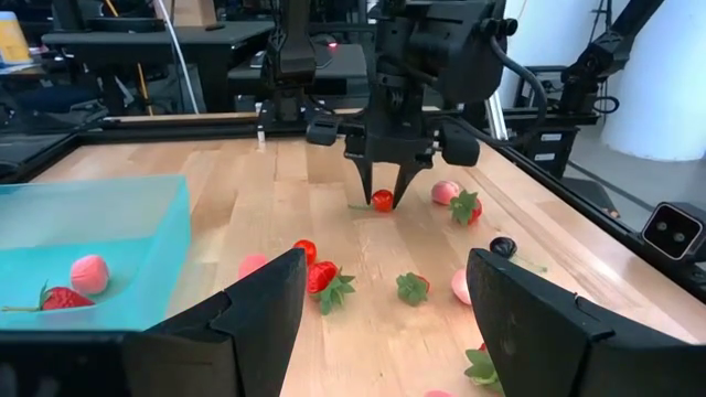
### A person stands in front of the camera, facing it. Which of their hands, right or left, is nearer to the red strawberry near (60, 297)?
right

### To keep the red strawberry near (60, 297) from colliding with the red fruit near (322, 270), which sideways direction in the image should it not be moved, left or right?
right

